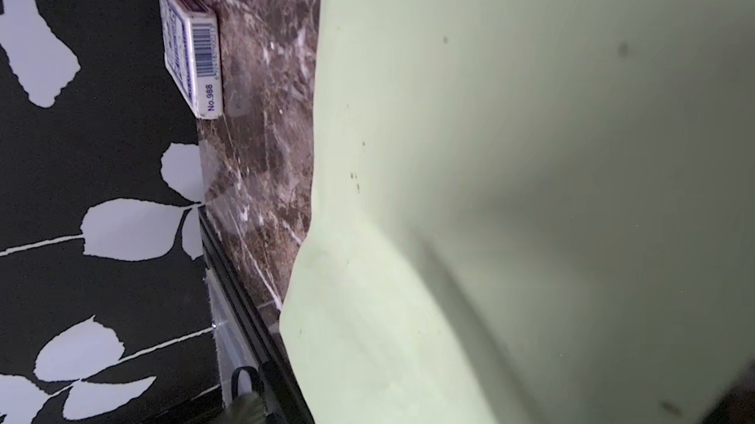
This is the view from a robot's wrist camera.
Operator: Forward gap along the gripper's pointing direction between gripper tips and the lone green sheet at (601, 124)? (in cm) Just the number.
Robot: 0.6
